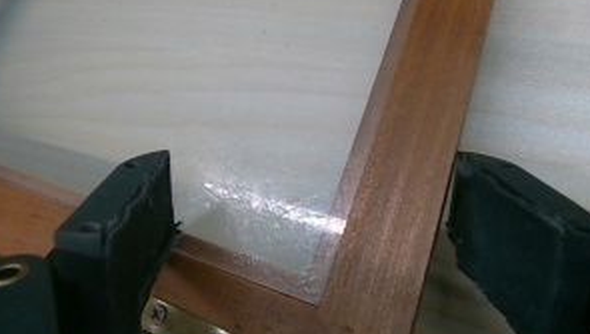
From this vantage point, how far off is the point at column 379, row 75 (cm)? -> 10.4 centimetres.
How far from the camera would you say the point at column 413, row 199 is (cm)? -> 9.0 centimetres.
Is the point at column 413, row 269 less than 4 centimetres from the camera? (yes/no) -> No.
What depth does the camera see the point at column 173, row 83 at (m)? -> 0.175 metres.
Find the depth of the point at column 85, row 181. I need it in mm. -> 176 millimetres.
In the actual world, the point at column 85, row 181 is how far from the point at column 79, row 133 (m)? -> 0.024 metres.
